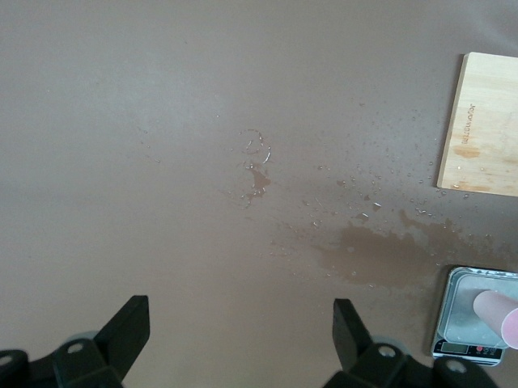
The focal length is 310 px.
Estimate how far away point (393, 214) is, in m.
0.597
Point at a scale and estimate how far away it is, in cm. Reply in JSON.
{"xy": [463, 335], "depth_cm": 60.1}
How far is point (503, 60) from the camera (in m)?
0.540
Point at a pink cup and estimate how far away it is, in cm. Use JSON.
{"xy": [495, 307], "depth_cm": 53.4}
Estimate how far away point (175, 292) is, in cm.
61.6
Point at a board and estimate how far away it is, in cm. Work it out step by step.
Location: (479, 163)
Opposite edges: (477, 192), (492, 55)
Size in pixels = sqrt((492 - 477)**2 + (192 - 55)**2) = 138 px
True size ~ 24.0 cm
Depth = focal length * true size / size in pixels = 310 * 24.0 / 138 = 53.9 cm
